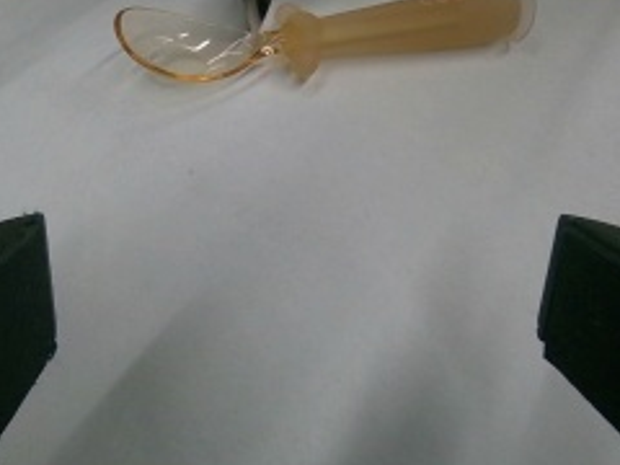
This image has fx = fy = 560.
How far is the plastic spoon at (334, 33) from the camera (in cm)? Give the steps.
True span: about 12.8 cm
Opposite edges: (127, 51), (534, 16)
Span in the image = sqrt((534 - 127)^2 + (51 - 16)^2) = 409 px
Depth = focal length * true span / span in the image = 560 * 12.8 / 409 = 17.5 cm
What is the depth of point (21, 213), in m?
0.141
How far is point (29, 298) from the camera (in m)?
0.082
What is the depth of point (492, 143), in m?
0.161
